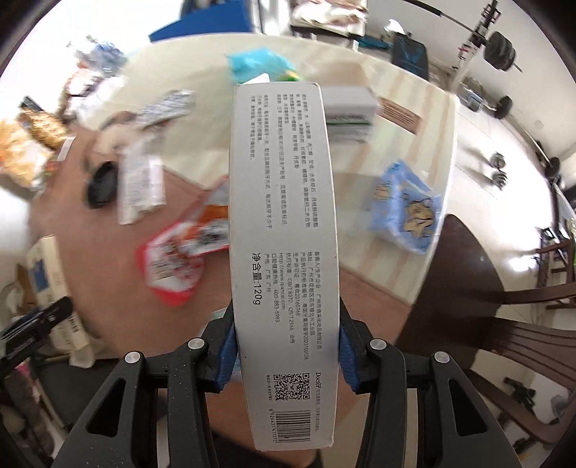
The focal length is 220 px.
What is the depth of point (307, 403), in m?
0.089
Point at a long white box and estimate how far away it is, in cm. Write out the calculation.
Location: (283, 212)
Edge pixels: (230, 269), (337, 263)
Apparent span = √((337 - 230)² + (269 - 263)²) = 107 px
Real span ≈ 4.4 cm
Depth = focal length · real span / apparent span = 220 · 4.4 / 107 = 9.0 cm
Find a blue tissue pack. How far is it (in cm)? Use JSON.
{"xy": [405, 207], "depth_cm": 22.8}
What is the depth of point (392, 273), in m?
0.214
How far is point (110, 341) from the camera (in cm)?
21.3
